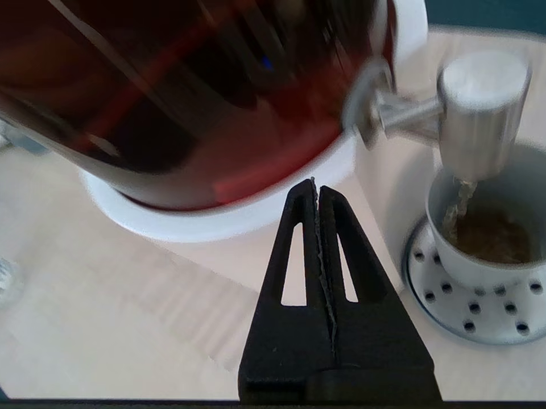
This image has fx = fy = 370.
distance from camera to the surface at (4, 338): 52cm.
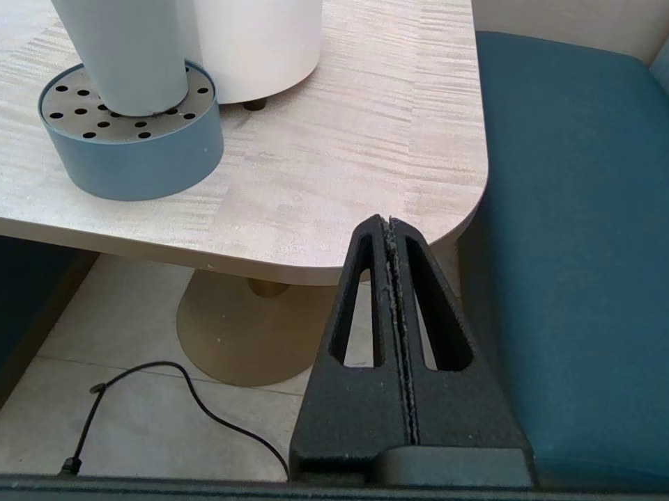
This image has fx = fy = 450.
distance from camera to the blue bench seat @ (606, 244): 68cm.
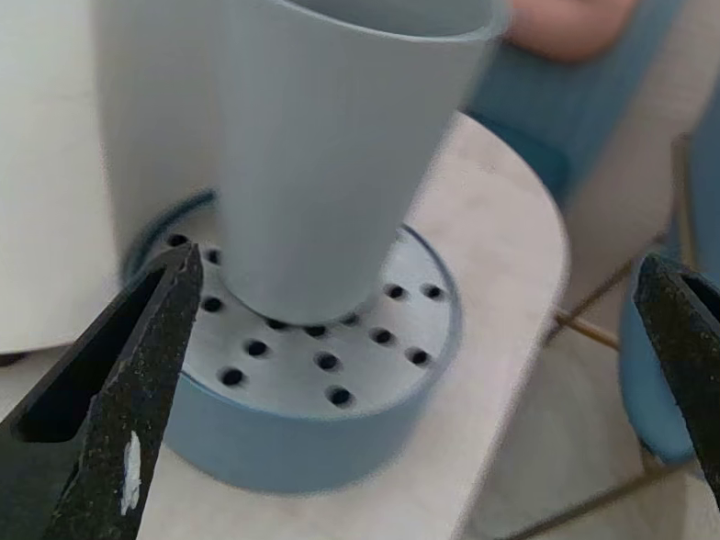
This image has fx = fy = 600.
distance from camera to the cup @ (340, 133): 15cm.
